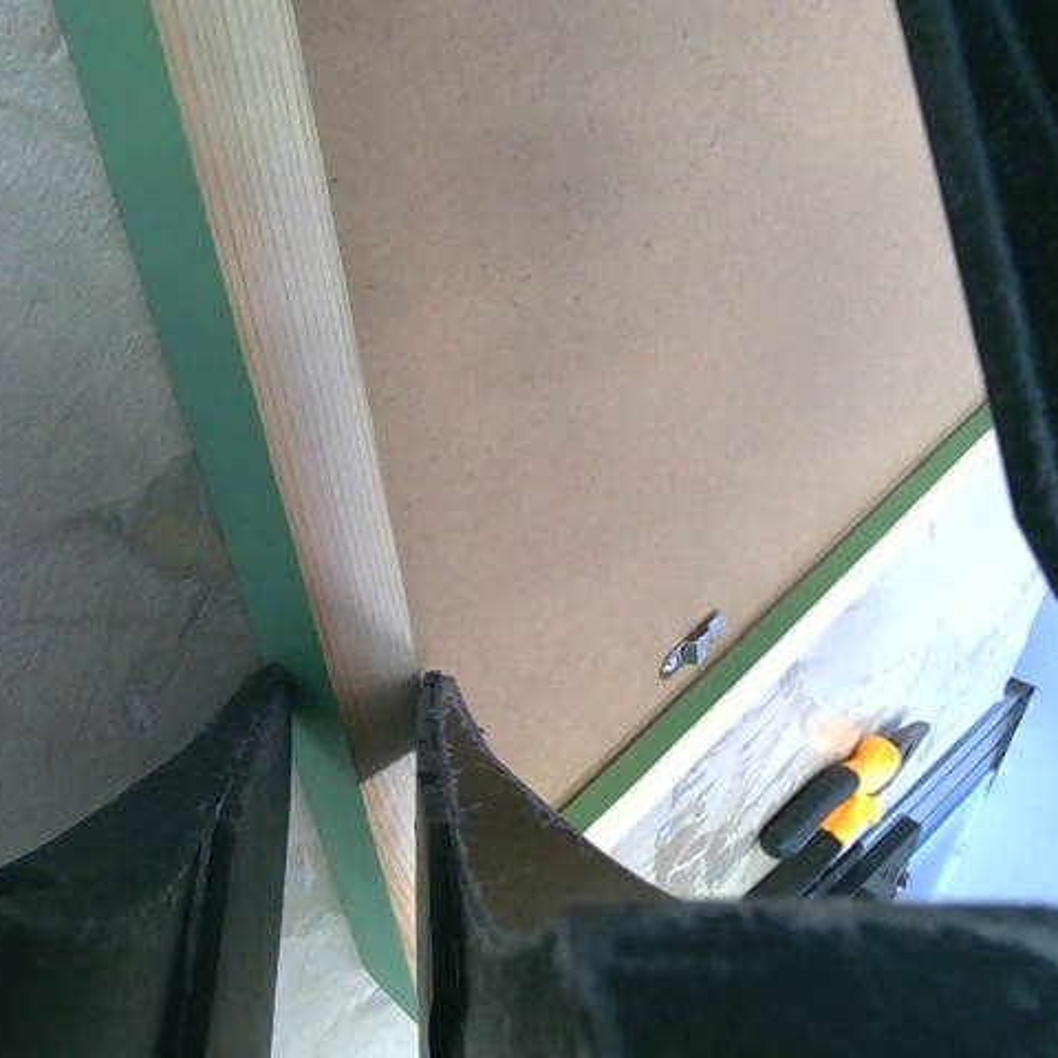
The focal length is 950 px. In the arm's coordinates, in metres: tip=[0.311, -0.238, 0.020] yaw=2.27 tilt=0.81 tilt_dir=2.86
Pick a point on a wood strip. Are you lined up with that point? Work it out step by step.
Wood strip: pixel (333, 497)
Where the gripper would land if lowered straight down: (327, 674)
Offset right in the picture ≈ -0.005 m
Offset up in the picture ≈ 0.036 m
Picture right, in the arm's axes = (cos(yaw), sin(yaw)) = (cos(2.27), sin(2.27)) = (-0.644, 0.765)
Picture up, in the arm's axes = (-sin(yaw), cos(yaw)) = (-0.765, -0.644)
Move = offset right · picture right + offset up · picture up = -0.005 · (-0.644, 0.765) + 0.036 · (-0.765, -0.644) = (-0.024, -0.027) m
New position = tip + move = (0.311, -0.238) + (-0.024, -0.027) = (0.287, -0.265) m
Distance to move = √((-0.024)² + (-0.027)²) = 0.036 m
Lined up (within 0.02 m)? 0.036 ≥ 0.02, so no
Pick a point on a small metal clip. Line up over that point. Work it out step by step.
Small metal clip: pixel (691, 651)
Where the gripper would land if lowered straight down: (327, 674)
Offset right in the picture ≈ 0.105 m
Offset up in the picture ≈ -0.035 m, after correcting for the viewing angle (in raw pixels, the point is above the landing spot)
Picture right, in the arm's axes = (cos(yaw), sin(yaw)) = (cos(2.27), sin(2.27)) = (-0.644, 0.765)
Picture up, in the arm's axes = (-sin(yaw), cos(yaw)) = (-0.765, -0.644)
Move = offset right · picture right + offset up · picture up = 0.105 · (-0.644, 0.765) + (-0.035) · (-0.765, -0.644) = (-0.041, 0.103) m
New position = tip + move = (0.311, -0.238) + (-0.041, 0.103) = (0.270, -0.135) m
Distance to move = √((-0.041)² + 0.103²) = 0.111 m
Lined up already (within 0.02 m)? 0.111 ≥ 0.02, so no
